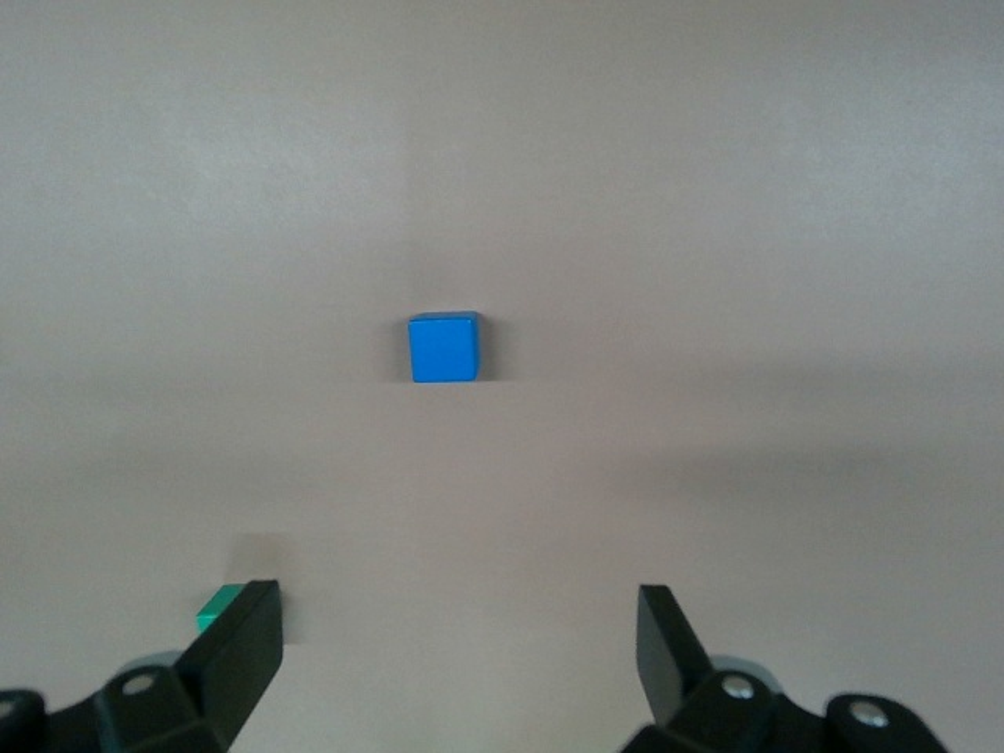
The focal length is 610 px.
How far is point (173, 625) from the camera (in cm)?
59.6
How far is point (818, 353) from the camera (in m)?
0.51
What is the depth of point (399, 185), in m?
0.49
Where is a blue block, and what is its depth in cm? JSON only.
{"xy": [444, 336], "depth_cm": 47.0}
